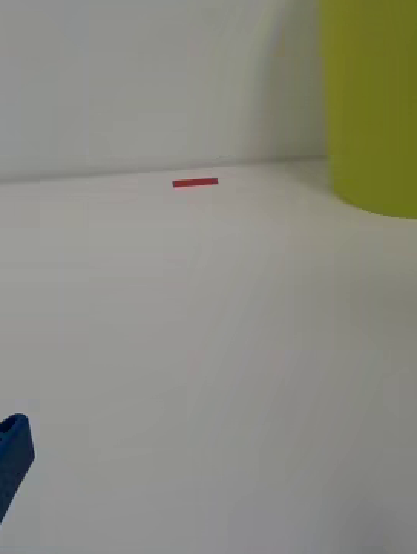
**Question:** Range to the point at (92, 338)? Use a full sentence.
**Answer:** The depth at the point at (92, 338) is 0.384 m.

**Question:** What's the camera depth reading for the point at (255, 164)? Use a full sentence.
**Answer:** The estimated depth of the point at (255, 164) from the camera is 0.651 m.

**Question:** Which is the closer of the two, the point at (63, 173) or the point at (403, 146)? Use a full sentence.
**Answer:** Out of the point at (63, 173) and the point at (403, 146), closest to the camera is the point at (403, 146).

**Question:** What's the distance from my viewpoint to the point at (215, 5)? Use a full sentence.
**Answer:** The camera is separated from the point at (215, 5) by 0.566 m.

